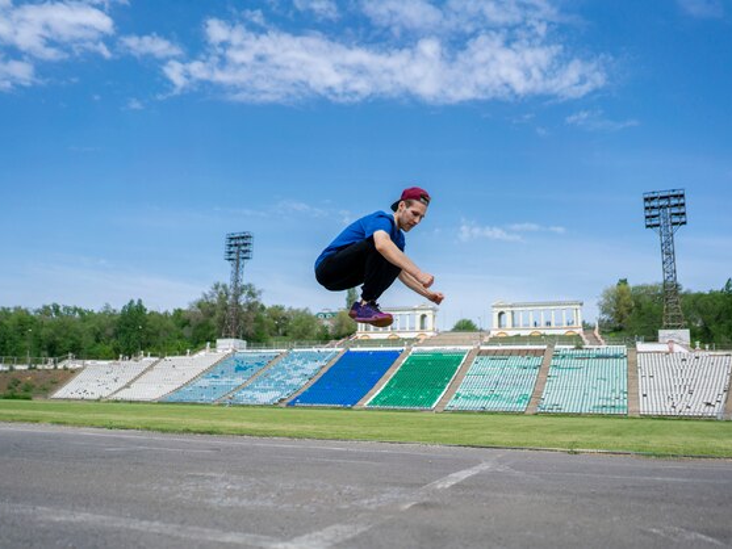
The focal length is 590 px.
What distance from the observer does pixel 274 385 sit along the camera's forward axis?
6196 centimetres

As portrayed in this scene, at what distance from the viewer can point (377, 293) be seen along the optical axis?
7.76 meters

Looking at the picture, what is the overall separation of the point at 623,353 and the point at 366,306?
55.8 meters

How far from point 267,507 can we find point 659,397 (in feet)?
157

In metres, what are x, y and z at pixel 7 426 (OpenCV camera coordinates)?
(-13.19, 5.59, 21.60)

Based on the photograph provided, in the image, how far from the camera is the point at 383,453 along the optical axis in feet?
43.8

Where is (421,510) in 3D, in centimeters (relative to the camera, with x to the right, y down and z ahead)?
(62, 266, 659)

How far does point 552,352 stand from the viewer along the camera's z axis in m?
60.8

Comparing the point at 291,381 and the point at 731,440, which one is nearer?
the point at 731,440

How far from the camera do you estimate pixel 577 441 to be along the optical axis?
18492 millimetres

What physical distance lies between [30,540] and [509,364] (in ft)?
187

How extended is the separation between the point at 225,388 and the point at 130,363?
2260cm

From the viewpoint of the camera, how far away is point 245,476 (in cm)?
916

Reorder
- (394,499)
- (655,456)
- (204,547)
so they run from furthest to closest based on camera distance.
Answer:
(655,456)
(394,499)
(204,547)

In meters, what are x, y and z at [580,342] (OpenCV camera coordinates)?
(22.75, 7.20, 62.06)

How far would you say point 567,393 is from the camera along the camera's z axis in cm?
5006

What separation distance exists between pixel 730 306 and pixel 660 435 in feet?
169

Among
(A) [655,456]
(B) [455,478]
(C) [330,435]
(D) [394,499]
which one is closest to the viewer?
(D) [394,499]

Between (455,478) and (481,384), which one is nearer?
(455,478)

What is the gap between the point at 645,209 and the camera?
67.1 meters

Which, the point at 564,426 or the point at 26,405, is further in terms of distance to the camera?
the point at 26,405

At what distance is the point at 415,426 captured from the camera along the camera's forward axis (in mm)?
28016

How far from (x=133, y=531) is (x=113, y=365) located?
79.1 m
